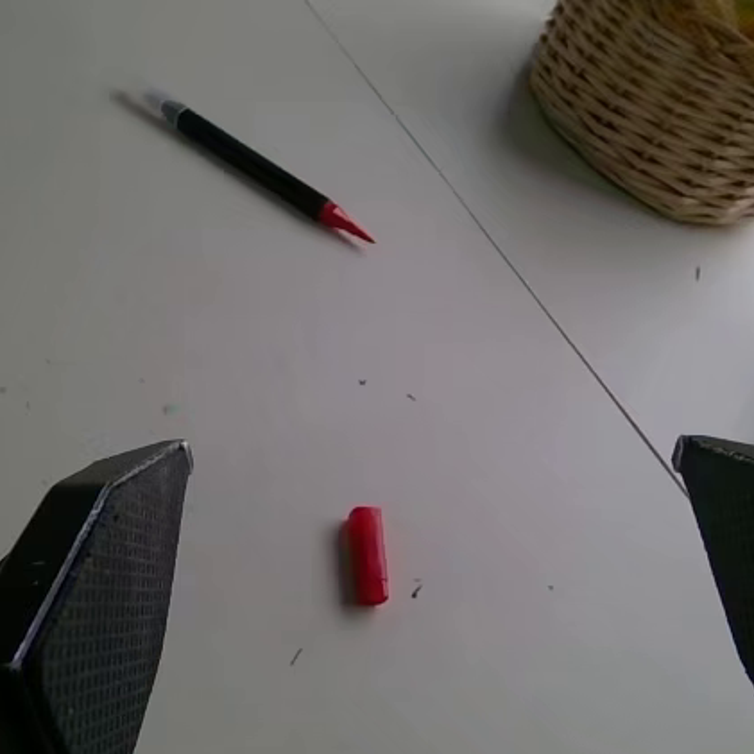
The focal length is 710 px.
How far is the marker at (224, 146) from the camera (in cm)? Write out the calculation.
Physical size: about 14.3 cm
Edges: (143, 93), (371, 243)
Apparent size = sqrt((371 - 143)^2 + (243 - 93)^2) = 273 px
Depth = focal length * physical size / apparent size = 710 * 14.3 / 273 = 37.2 cm
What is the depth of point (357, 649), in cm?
22.3
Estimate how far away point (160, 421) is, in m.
0.25
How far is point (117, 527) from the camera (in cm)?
7.6
